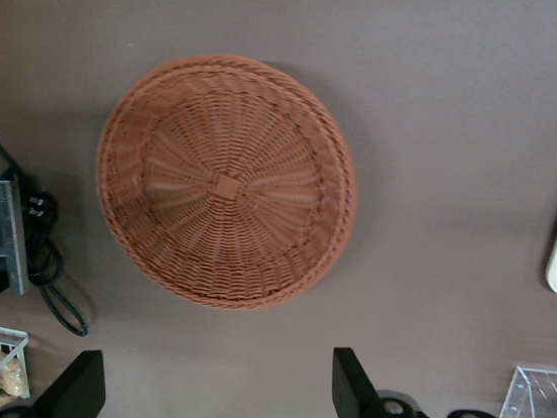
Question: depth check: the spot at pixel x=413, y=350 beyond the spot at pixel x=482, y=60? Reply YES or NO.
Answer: YES

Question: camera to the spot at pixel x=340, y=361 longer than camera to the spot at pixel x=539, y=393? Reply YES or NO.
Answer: NO

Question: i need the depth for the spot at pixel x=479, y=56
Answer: roughly 40.4 centimetres

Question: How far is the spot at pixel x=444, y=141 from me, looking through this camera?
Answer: roughly 43.7 centimetres

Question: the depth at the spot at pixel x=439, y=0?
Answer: roughly 39.1 centimetres

